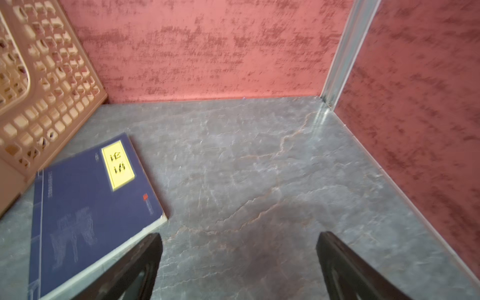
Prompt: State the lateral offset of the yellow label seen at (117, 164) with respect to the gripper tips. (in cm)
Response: Looks like 19.0 cm to the left.

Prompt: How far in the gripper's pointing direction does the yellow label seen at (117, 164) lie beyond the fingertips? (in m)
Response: Estimated 0.162 m.

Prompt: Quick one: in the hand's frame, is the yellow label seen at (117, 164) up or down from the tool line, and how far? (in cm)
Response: It's 5.1 cm down in the gripper's frame.

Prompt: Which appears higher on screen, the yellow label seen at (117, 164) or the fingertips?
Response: In the picture, the yellow label seen at (117, 164) appears higher than the fingertips.

